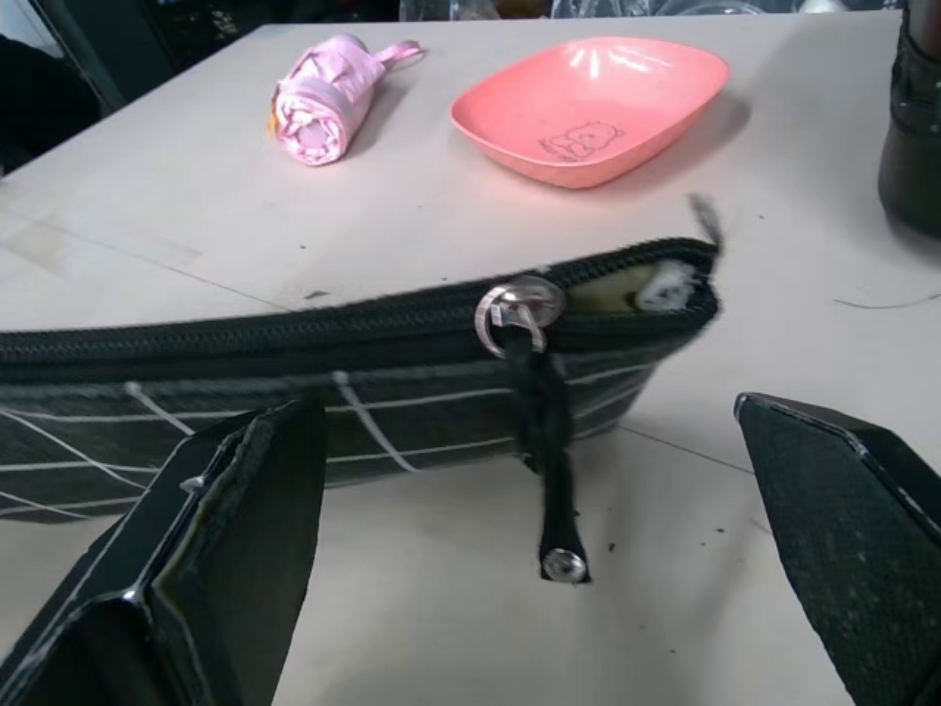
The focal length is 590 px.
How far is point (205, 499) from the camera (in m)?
0.063
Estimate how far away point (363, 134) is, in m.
0.432
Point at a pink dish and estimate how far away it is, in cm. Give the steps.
Position in the image: (585, 109)
Opposite edges: (490, 155), (709, 53)
Size in the image = sqrt((709 - 490)^2 + (155 - 53)^2) = 242 px
Real size ≈ 13.6 cm
Depth = focal length * real size / size in the image = 590 * 13.6 / 242 = 33.2 cm
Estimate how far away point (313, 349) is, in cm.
9.4
